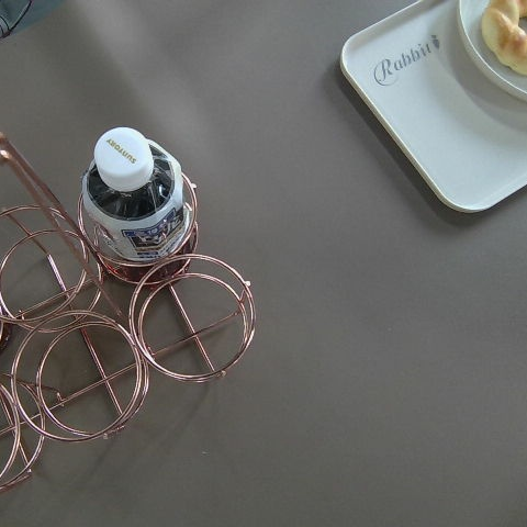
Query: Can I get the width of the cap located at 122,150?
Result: about 3.0cm
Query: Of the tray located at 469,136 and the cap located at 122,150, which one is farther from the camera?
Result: the tray
